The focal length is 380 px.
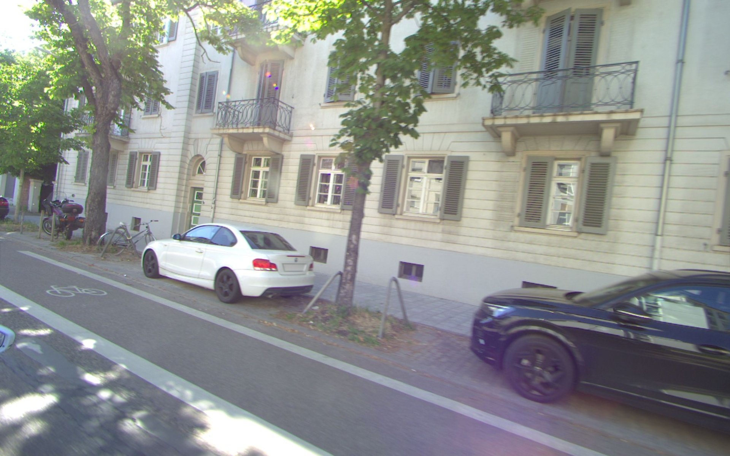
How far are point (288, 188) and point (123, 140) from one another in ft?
35.0

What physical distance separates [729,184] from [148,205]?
64.0 feet

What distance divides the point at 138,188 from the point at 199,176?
12.9 feet

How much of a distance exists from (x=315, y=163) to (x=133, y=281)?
6617 millimetres

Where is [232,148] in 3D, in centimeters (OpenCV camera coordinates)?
(-500, -321, 1399)

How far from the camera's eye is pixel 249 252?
6706 mm

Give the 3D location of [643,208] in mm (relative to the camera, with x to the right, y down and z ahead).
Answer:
(5901, -612, 7993)

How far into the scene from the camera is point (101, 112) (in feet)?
35.2

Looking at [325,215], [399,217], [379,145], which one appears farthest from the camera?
[325,215]

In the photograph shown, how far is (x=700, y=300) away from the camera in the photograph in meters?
4.27

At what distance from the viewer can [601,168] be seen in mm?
8336

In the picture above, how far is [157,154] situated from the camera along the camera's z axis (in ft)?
54.8

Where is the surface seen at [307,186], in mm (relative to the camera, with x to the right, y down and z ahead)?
(-1970, -1679, 12538)

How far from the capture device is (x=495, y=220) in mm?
9502

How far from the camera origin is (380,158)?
20.9 ft

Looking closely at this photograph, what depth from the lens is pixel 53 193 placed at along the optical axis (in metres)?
25.3

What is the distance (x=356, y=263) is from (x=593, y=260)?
564cm

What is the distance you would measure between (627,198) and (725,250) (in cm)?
188

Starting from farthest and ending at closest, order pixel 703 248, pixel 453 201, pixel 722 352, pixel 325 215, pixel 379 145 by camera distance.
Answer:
pixel 325 215 > pixel 453 201 > pixel 703 248 > pixel 379 145 > pixel 722 352

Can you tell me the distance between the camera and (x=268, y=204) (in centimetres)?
1354

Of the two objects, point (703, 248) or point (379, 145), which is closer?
point (379, 145)

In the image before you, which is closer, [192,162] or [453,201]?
[453,201]

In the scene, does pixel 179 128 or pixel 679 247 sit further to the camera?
pixel 179 128
